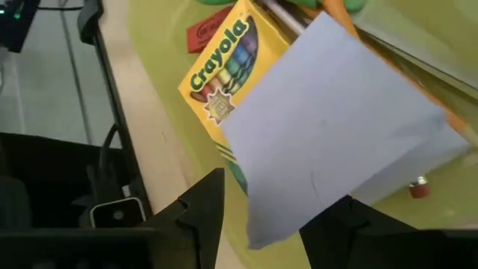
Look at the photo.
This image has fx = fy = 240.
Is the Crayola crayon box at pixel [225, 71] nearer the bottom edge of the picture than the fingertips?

No.

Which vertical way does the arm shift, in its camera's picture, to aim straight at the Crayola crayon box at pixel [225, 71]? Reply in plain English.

For the jaws to point directly at the Crayola crayon box at pixel [225, 71], the camera frame direction is up.

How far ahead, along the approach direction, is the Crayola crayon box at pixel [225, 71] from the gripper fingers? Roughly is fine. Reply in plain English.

The Crayola crayon box at pixel [225, 71] lies ahead of the gripper tips, along the gripper axis, by 5 centimetres.

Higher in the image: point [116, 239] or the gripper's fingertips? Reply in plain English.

In the image, the gripper's fingertips appear higher than point [116, 239].

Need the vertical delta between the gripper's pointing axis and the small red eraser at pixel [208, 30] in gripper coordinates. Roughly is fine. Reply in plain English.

Relative to where the jaws point in the wrist view, the small red eraser at pixel [208, 30] is 7 centimetres up.

